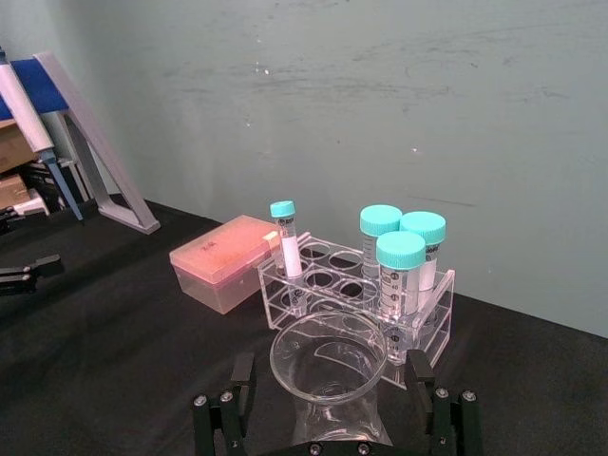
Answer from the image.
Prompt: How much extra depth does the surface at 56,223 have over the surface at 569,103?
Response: approx. 182 mm

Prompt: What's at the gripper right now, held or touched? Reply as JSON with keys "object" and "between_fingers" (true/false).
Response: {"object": "clear flared glass or plastic vessel", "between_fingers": true}

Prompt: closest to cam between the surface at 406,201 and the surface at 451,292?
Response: the surface at 451,292

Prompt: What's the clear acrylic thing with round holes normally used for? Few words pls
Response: holding tubes upright

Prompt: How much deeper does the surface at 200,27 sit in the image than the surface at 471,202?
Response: approx. 197 mm

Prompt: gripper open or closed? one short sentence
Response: The gripper is open, with its fingers spread apart.

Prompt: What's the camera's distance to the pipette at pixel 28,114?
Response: approx. 460 mm

